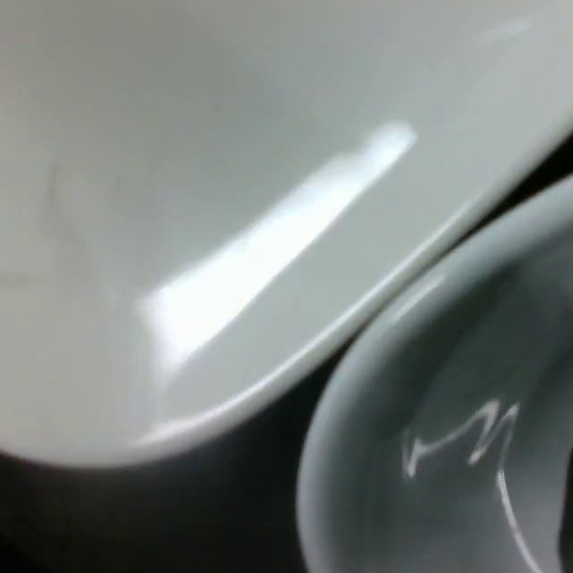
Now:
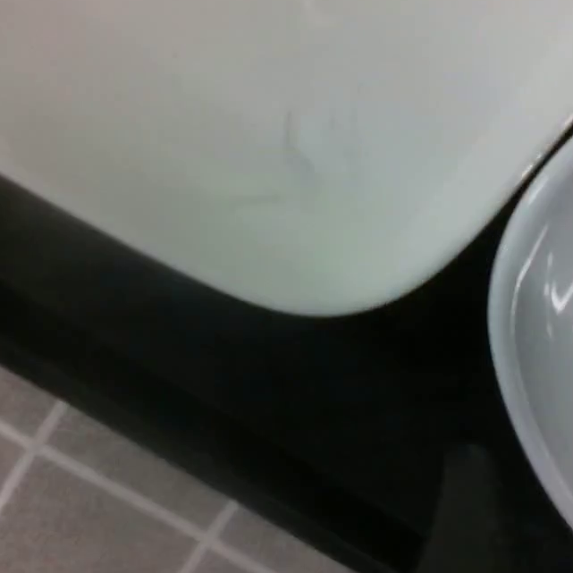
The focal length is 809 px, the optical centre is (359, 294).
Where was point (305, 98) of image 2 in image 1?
[97, 148]
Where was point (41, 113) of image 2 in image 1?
out of view
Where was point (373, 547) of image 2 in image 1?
out of view
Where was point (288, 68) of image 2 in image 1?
[75, 101]
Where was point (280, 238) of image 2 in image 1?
[20, 354]
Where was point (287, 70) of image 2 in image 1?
[74, 104]
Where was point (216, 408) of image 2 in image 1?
out of view
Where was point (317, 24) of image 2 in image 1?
[121, 45]
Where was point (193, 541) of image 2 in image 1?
out of view
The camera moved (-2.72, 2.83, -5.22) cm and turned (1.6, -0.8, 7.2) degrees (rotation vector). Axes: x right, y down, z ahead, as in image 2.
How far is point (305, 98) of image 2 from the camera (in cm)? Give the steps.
Same point in image 1: (97, 148)
Lens distortion: small
Corrected for the turn = (97, 148) rotated by (-1.6, 0.8, -7.2) degrees = (96, 205)
Parallax in x = 96 - 305 = -209 px
Pixels from centre = 96 - 359 = -263 px
Depth = (focal length * move right - pixels from centre * move ahead) / parallax = (809 * (-2.72) - (-263) * (-5.22)) / (-209) = (-2200.48 - 1372.86) / (-209) = -3573.34 / (-209) = 17.1 cm
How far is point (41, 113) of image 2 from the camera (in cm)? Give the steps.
Same point in image 1: out of view, so can't triangulate
Depth by eye ~ 16.7 cm
